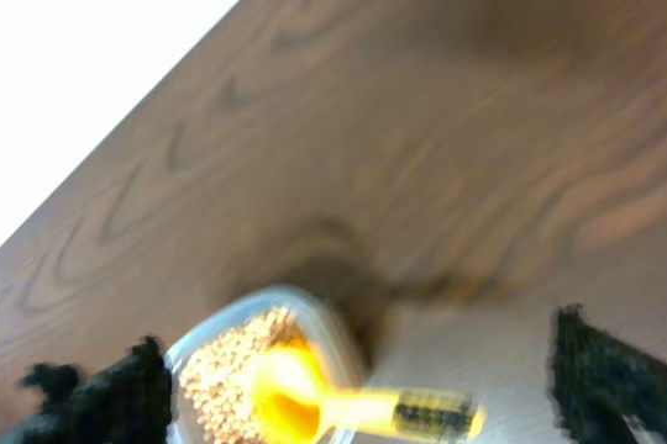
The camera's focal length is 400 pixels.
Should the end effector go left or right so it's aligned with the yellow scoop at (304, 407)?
I'd say left.

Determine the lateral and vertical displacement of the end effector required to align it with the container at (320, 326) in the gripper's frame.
The alignment correction needed for the container at (320, 326) in gripper coordinates is 1.7 centimetres left and 9.9 centimetres down.

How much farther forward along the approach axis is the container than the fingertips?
Approx. 13.5 centimetres.

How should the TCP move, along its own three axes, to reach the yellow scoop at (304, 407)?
Move the gripper 2.9 centimetres left, 16.0 centimetres down and 12.4 centimetres forward.

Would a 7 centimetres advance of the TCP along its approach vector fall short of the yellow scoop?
Yes

